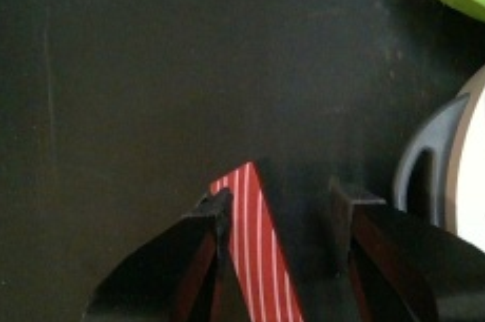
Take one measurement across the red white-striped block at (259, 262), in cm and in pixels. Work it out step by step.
Real size ≈ 2.6 cm
Edges: (235, 270), (283, 255)
Apparent size = √((283 - 235)² + (270 - 255)²) = 50 px
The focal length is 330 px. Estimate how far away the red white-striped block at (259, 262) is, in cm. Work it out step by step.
Depth = focal length × real size / apparent size = 330 × 2.6 / 50 = 17.2 cm
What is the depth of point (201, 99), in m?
0.198
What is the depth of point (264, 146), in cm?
19.1
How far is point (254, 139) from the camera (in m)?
0.192
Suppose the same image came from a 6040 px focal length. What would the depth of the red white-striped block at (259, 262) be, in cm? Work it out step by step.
Depth = focal length × real size / apparent size = 6040 × 2.6 / 50 = 314.1 cm
